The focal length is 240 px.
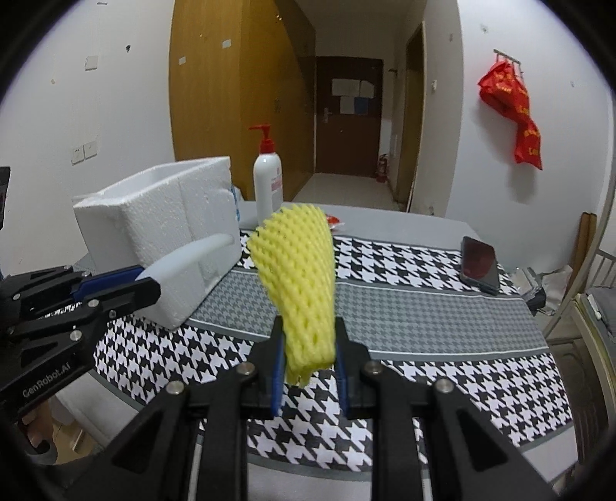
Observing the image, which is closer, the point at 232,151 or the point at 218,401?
the point at 218,401

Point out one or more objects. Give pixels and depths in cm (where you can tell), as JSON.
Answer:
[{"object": "dark phone", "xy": [479, 264], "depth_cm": 33.2}, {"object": "white styrofoam box", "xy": [162, 224], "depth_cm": 19.7}, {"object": "houndstooth tablecloth", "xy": [404, 293], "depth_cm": 30.0}, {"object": "yellow foam fruit net", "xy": [298, 270]}]

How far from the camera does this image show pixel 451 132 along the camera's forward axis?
102.7 cm

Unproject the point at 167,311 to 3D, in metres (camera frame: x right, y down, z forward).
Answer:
(-0.155, 0.053, 0.223)

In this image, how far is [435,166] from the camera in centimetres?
134.4

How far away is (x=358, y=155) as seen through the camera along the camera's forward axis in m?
3.465

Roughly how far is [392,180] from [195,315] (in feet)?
10.465

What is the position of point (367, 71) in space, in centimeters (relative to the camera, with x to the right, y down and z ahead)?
(89.3, -290.6, 262.9)

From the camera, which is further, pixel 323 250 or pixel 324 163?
pixel 324 163

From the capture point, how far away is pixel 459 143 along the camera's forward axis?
0.944 meters

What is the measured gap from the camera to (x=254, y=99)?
1.310 m

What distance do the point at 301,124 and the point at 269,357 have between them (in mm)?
3061

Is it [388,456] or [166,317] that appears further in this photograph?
[166,317]

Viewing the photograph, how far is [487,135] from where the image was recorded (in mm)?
861

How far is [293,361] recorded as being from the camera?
3.66 inches

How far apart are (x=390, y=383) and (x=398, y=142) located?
3088mm

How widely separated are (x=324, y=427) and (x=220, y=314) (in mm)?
178

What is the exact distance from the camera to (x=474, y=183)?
1035mm
